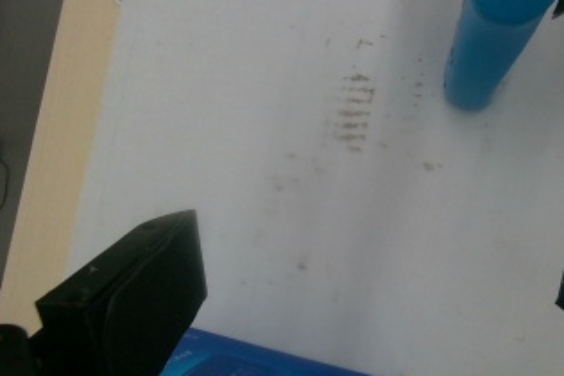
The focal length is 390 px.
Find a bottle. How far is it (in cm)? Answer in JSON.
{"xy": [486, 52], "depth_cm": 23.3}
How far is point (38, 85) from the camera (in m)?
1.226
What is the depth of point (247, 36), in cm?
37.6
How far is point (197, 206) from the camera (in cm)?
37.3
